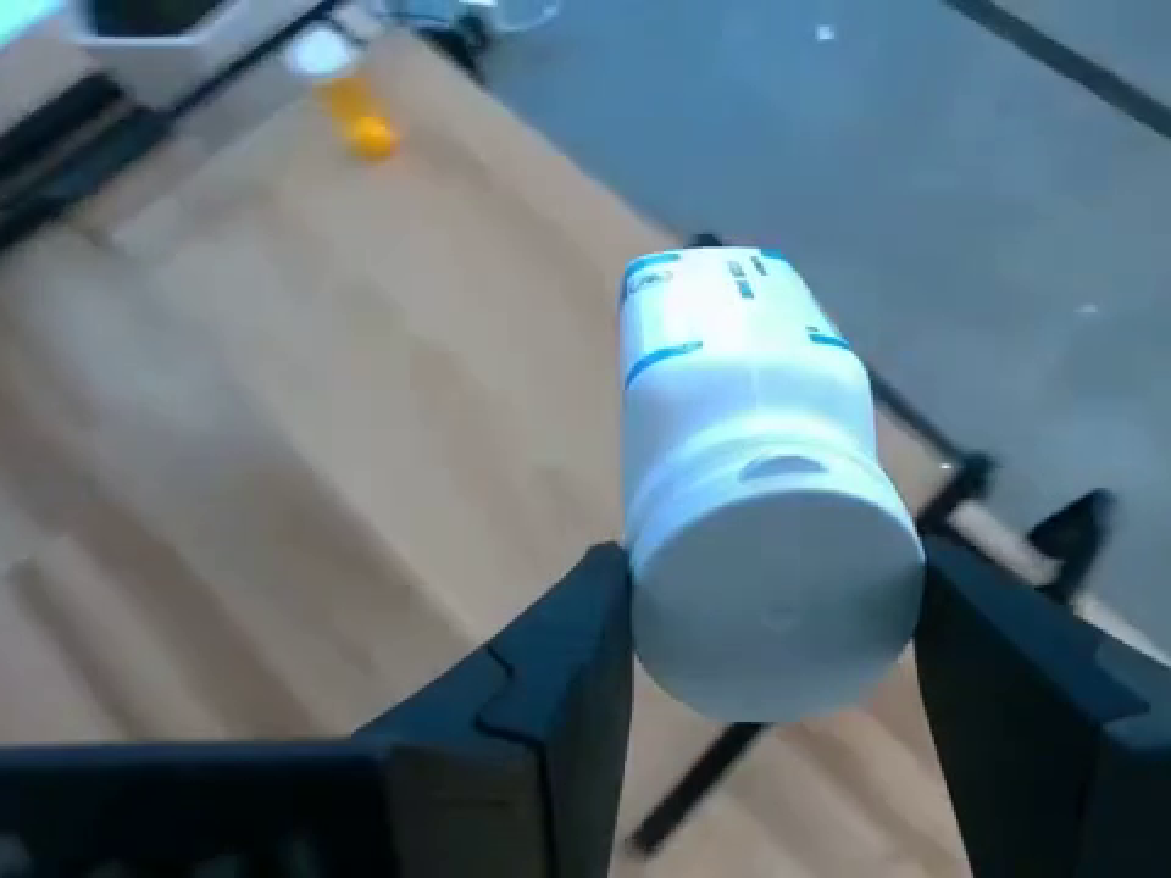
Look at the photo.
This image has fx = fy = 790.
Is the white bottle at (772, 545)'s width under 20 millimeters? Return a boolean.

false

